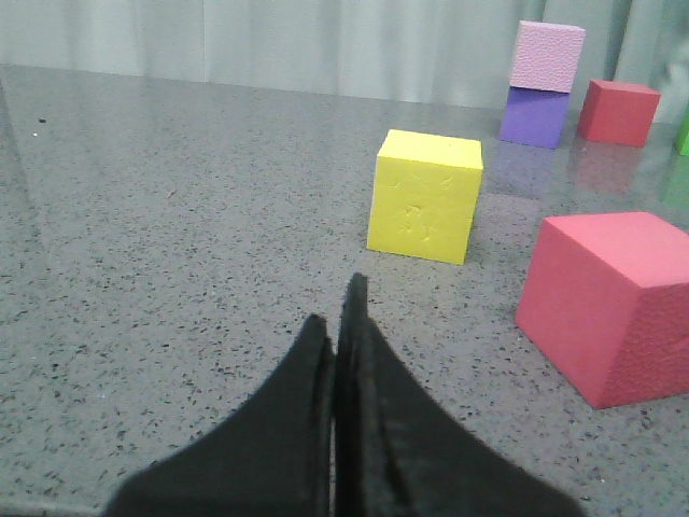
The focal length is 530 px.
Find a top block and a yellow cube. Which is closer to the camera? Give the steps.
Top block: pixel (549, 47), depth ≈ 52.7 cm
Yellow cube: pixel (426, 185), depth ≈ 30.4 cm
Comparison: 30.4 < 52.7
Answer: yellow cube
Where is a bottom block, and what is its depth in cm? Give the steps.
Pixel: (534, 117)
Edges: (505, 112), (564, 121)
Size in pixels = √((564 − 505)² + (121 − 112)²) = 60 px
Real size ≈ 6.1 cm
Distance from the camera = focal length × real size / size in pixels = 530 × 6.1 / 60 = 53.9 cm
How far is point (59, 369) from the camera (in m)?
0.215
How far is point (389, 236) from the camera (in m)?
0.322
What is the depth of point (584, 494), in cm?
18.1
